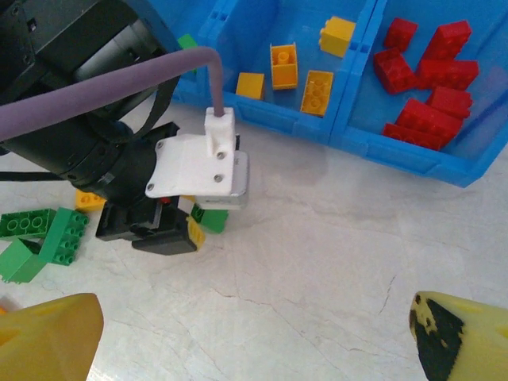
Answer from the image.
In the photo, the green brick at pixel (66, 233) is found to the left of the gripper.
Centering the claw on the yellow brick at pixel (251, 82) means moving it zero centimetres left and two centimetres up.
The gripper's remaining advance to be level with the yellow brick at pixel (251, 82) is thirty-five centimetres.
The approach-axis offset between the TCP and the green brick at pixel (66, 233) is twenty-three centimetres.
